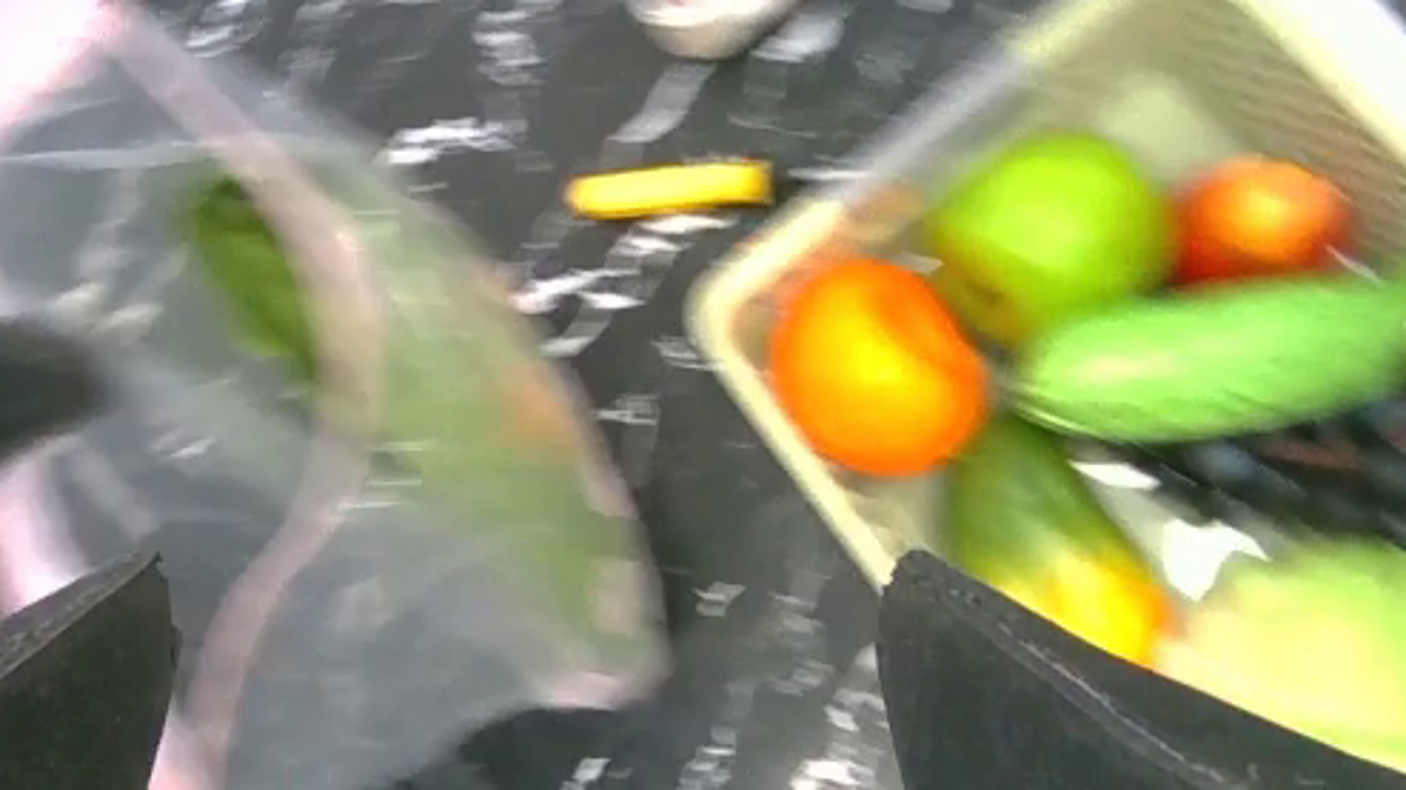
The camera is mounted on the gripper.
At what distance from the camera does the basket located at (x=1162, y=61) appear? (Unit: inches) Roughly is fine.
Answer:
It's 18 inches away.
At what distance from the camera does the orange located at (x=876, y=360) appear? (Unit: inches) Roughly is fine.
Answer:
It's 17 inches away.
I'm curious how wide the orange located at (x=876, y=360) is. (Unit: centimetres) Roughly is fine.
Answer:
7 centimetres or so.
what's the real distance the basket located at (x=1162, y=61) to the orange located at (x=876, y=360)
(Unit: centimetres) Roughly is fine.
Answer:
Close to 16 centimetres.
